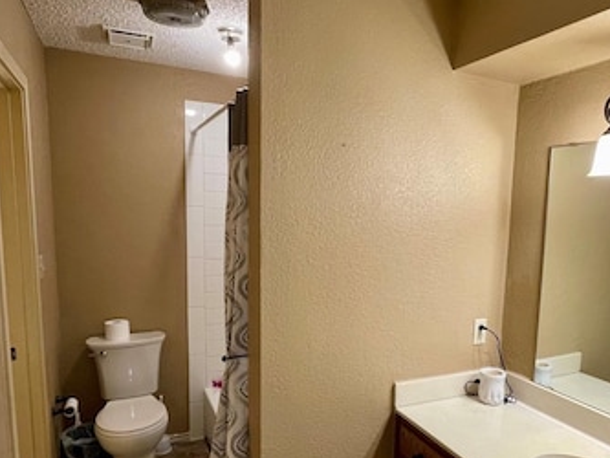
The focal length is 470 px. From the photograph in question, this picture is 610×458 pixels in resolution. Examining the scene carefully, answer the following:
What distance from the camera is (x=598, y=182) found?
167 cm

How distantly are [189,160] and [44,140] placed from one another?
2.46ft

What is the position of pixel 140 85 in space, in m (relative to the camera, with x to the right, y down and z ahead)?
(-0.94, -0.82, 3.03)

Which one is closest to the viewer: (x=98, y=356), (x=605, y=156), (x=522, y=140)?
(x=605, y=156)

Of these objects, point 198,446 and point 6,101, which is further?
point 198,446

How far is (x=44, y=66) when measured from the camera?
9.34ft

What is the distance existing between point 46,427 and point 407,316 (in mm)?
1732

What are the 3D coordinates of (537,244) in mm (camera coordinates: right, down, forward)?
(973, 67, 1832)

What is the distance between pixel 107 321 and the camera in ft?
9.71

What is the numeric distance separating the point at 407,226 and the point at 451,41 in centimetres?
73

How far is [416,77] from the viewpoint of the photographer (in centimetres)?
179

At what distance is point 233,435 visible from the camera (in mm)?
1799

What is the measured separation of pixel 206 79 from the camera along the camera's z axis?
3150 millimetres

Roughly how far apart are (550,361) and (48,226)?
2.56 m

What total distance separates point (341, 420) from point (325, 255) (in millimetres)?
635

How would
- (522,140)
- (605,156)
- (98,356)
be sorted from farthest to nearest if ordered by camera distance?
(98,356), (522,140), (605,156)

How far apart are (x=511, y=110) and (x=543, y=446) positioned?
1342mm

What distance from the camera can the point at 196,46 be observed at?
265cm

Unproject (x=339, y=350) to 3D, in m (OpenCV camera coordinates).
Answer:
(0.14, 0.46, 1.70)

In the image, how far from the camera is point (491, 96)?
1.91m

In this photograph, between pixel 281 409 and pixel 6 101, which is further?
pixel 6 101

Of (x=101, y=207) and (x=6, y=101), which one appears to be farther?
(x=101, y=207)

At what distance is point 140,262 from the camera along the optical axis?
3.06 metres
